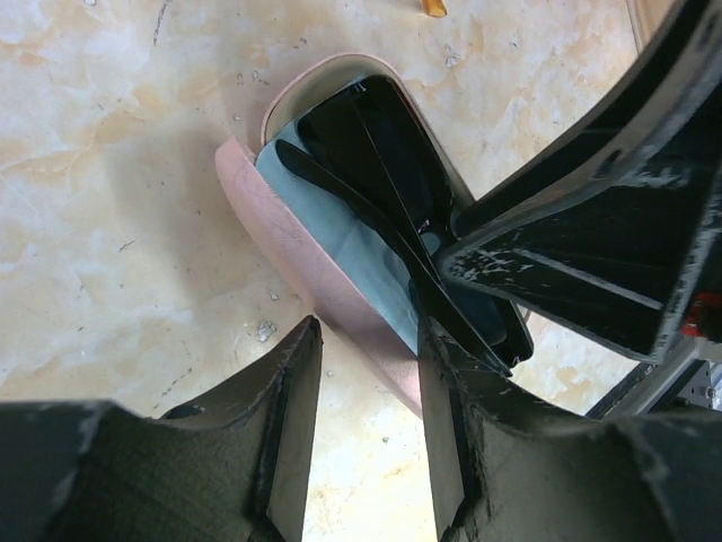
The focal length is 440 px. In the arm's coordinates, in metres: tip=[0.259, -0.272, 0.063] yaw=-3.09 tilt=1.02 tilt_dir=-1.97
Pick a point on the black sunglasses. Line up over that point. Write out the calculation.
Black sunglasses: at (372, 148)
Spot straight below the gripper: (369, 328)
Error right in the picture ~ 0.007 m
Error up in the picture ~ 0.065 m
Picture right, in the arm's axes = (cos(yaw), sin(yaw)) = (cos(-3.09), sin(-3.09)) = (-0.999, -0.052)
Picture up, in the arm's axes = (-sin(yaw), cos(yaw)) = (0.052, -0.999)
Move = error right * picture right + error up * picture up = 0.007 * (-0.999, -0.052) + 0.065 * (0.052, -0.999) = (-0.004, -0.065) m
Goal = tip + move = (0.259, -0.272) + (-0.004, -0.065) = (0.255, -0.337) m
Length of the move = sqrt((-0.004)**2 + (-0.065)**2) = 0.065 m
Already lined up (within 0.02 m)? 0.065 >= 0.02, so no
